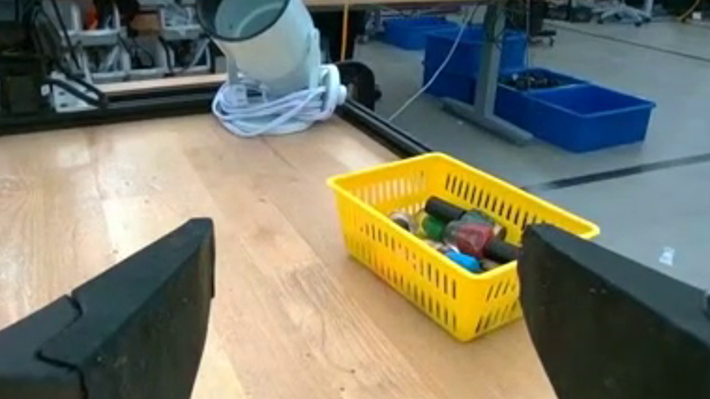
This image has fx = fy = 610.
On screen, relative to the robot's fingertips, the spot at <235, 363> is lower.
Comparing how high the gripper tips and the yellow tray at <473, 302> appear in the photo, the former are higher.
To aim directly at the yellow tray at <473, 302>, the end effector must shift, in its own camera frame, down.
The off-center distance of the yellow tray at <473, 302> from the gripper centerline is 8.5 cm right.
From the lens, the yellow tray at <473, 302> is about 34.2 cm away.
